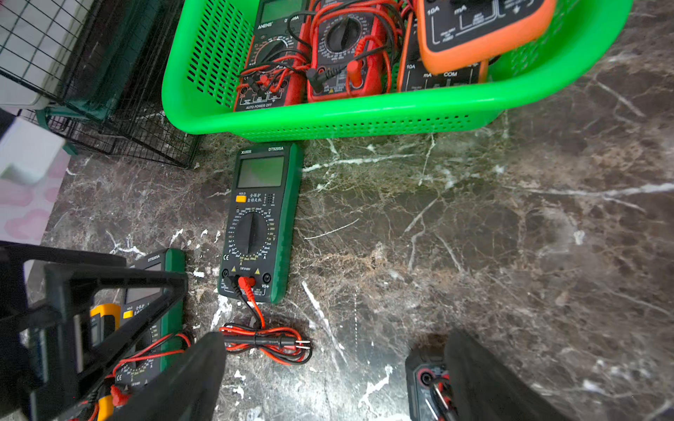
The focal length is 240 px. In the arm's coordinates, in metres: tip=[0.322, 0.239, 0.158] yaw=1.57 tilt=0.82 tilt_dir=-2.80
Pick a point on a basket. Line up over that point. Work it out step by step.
Basket: at (364, 113)
Spot straight below the gripper: (387, 313)
Error right in the image: about 0.006 m (measured parallel to the ground, though from here the point appears left of the landing spot)
Error up in the image: about 0.131 m
Image right, in the arm's axes = (cos(yaw), sin(yaw)) = (cos(1.57), sin(1.57)) = (0.001, 1.000)
Image up, in the arm's axes = (-sin(yaw), cos(yaw)) = (-1.000, 0.001)
Move = error right * image right + error up * image up = 0.006 * (0.001, 1.000) + 0.131 * (-1.000, 0.001) = (-0.131, 0.006) m
Target = tip + move = (0.322, 0.239) + (-0.131, 0.006) = (0.191, 0.245) m
Length of the move = sqrt((-0.131)^2 + 0.006^2) = 0.131 m
Already lined up (within 0.02 m)? 0.131 >= 0.02, so no
